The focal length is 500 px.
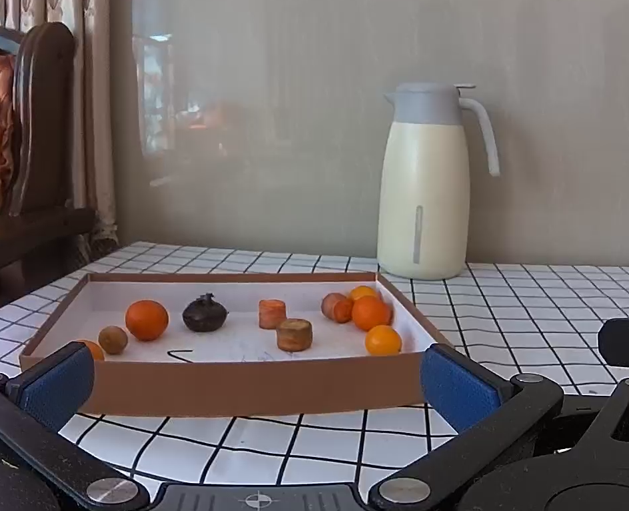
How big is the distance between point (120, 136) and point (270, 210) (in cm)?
31.9

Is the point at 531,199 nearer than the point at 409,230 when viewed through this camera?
No

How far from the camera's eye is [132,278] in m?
0.526

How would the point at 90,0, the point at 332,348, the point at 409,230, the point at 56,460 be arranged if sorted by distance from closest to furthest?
the point at 56,460
the point at 332,348
the point at 409,230
the point at 90,0

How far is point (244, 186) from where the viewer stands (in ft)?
2.797

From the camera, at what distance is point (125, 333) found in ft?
1.571

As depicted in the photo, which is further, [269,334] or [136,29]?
[136,29]

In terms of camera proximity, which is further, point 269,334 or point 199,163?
point 199,163

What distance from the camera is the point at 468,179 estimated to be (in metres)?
0.692

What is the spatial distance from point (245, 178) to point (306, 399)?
1.827 feet

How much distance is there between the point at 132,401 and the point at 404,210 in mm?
461

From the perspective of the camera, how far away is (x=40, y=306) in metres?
0.526

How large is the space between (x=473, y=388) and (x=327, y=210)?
2.412 ft

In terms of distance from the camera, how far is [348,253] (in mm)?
849

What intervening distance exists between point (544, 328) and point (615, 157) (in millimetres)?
417

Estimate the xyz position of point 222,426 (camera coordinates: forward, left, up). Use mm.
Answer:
(345, 64, -125)

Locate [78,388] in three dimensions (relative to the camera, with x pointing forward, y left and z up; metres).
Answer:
(0.116, 0.060, -0.036)

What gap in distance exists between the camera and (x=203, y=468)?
29.5 cm

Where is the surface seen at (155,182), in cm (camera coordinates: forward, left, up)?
(87.5, 29.0, 13.3)

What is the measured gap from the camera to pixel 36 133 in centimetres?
70.7

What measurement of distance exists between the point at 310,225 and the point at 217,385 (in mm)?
528

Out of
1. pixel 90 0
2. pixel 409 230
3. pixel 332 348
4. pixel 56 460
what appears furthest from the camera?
pixel 90 0

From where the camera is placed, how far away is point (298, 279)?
21.92 inches
